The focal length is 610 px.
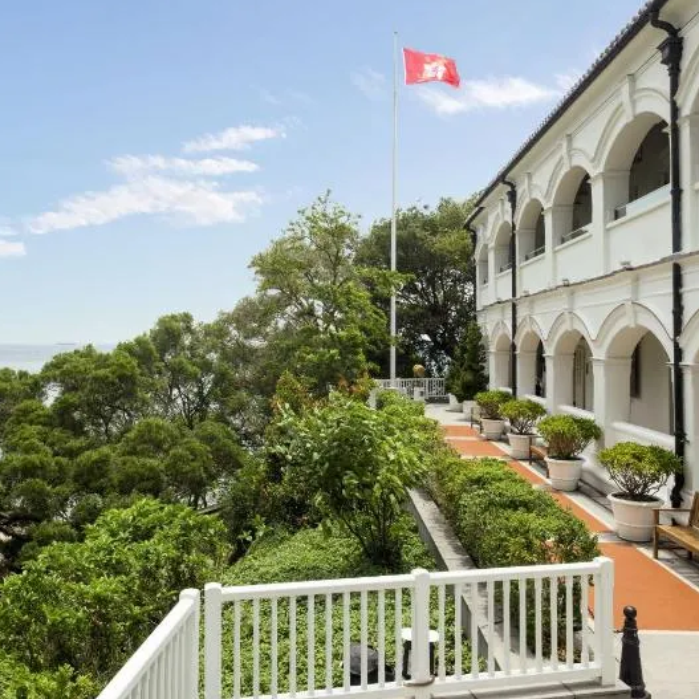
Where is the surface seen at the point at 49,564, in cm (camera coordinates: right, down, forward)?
(-309, 221, 623)

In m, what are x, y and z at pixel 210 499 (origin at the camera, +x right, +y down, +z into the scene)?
(-5.07, 5.44, 22.05)

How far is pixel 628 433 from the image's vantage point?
37.8 ft

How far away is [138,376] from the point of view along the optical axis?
21.1m

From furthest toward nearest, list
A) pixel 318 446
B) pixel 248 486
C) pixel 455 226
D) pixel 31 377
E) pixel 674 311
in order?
pixel 455 226 > pixel 31 377 > pixel 248 486 > pixel 674 311 > pixel 318 446

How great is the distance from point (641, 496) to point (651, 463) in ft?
1.86

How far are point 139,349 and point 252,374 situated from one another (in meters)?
4.89

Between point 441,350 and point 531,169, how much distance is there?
18.1 meters

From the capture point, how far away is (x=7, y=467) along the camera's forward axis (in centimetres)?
1654

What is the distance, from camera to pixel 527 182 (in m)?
17.0

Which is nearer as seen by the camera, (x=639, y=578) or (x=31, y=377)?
(x=639, y=578)

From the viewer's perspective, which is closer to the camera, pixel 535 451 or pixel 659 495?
pixel 659 495

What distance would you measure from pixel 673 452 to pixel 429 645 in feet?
21.7

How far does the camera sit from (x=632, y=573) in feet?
25.3

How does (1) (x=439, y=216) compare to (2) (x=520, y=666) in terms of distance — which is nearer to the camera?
(2) (x=520, y=666)

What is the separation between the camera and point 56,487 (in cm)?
1685

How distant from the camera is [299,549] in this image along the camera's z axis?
348 inches

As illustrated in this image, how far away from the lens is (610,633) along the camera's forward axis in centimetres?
474

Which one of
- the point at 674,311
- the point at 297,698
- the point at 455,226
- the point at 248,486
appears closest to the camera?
the point at 297,698

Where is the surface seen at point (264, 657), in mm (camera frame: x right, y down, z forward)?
(-794, 2864, 5705)

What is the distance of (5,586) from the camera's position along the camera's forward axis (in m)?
5.53

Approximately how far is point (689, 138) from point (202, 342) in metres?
21.4

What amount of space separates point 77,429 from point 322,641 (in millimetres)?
16995
